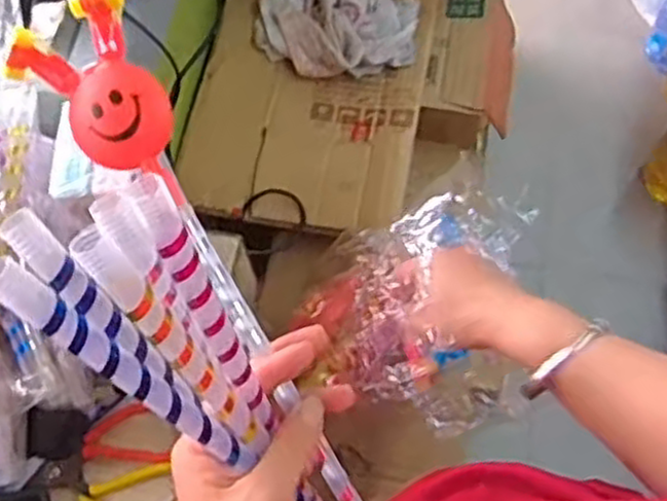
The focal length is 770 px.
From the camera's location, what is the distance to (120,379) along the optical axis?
1.093 ft

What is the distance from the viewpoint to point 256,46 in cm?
92.5

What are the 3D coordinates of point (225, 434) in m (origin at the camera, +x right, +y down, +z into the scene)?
(-0.053, 0.087, 0.376)

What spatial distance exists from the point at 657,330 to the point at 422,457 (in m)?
0.903

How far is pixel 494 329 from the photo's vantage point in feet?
1.787

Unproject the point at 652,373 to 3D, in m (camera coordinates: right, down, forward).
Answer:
(0.197, 0.075, 0.494)

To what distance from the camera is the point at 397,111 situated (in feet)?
2.905

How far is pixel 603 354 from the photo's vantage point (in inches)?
20.20

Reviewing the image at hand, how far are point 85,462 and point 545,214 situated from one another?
108.5cm

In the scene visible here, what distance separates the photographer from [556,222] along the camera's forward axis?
152.2cm

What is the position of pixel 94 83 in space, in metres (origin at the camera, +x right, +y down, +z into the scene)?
(-0.125, -0.087, 0.391)

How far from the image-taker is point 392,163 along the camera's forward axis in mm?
867

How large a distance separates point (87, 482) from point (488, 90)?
61.8cm

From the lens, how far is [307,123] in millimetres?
886

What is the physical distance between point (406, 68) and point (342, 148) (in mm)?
130

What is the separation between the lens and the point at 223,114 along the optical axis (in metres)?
0.901
